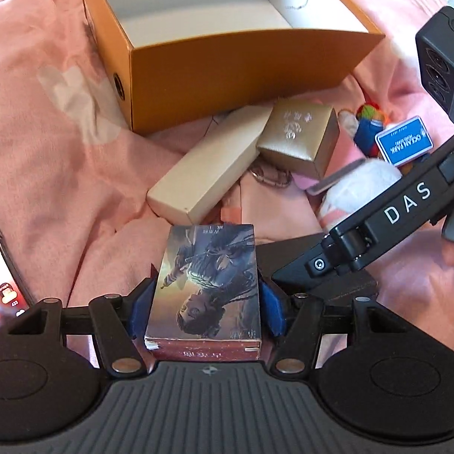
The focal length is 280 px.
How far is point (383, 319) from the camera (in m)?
0.075
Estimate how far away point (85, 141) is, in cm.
21.3
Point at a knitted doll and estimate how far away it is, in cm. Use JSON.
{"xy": [367, 125], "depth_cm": 25.2}
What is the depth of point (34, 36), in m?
0.193
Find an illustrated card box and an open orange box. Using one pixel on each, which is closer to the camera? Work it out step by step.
Illustrated card box: pixel (208, 282), depth ≈ 13.8 cm
Open orange box: pixel (245, 61), depth ≈ 20.3 cm
Depths: 13.8 < 20.3
Answer: illustrated card box
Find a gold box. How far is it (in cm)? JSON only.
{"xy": [298, 136], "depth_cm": 22.1}
